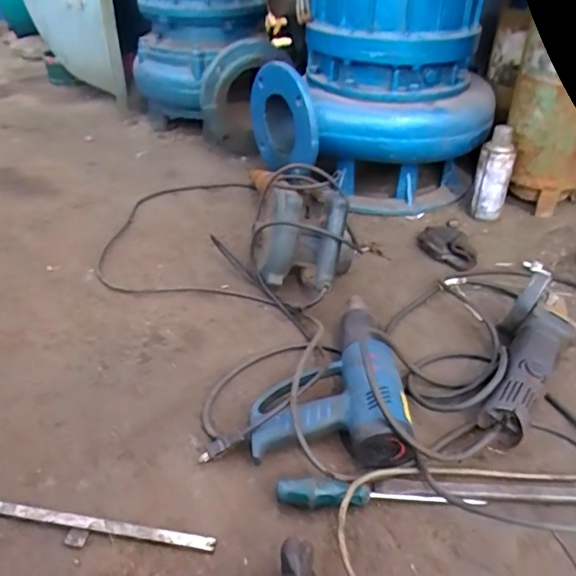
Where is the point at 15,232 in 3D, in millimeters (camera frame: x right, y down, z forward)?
(-526, -108, 1007)

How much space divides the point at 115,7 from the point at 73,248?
538 mm

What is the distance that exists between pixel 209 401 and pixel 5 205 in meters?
0.73

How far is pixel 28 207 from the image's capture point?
1.08m

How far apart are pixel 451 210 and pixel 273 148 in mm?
375

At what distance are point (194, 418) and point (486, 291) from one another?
0.50 meters

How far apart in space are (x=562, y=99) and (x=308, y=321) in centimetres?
57.7

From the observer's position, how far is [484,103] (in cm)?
100.5

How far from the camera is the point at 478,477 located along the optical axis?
1.902ft

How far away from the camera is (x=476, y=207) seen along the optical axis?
3.314 feet

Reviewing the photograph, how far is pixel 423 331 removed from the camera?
78.5cm

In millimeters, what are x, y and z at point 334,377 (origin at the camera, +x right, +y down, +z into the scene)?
(62, 120, 701)

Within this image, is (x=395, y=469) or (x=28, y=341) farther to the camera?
(x=28, y=341)

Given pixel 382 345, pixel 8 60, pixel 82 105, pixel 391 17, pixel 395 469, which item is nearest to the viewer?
pixel 395 469

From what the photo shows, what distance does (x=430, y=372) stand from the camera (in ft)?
2.34

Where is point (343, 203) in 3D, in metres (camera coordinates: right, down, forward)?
(0.079, -0.121, 0.746)

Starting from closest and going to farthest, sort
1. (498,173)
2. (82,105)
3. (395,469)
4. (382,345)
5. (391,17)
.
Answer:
1. (395,469)
2. (382,345)
3. (391,17)
4. (498,173)
5. (82,105)

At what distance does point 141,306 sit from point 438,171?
71.2cm

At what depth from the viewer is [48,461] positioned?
610mm

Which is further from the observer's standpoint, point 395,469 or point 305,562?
point 395,469

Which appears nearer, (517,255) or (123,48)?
(517,255)

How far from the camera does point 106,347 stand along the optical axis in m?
0.76

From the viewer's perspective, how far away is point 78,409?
669mm
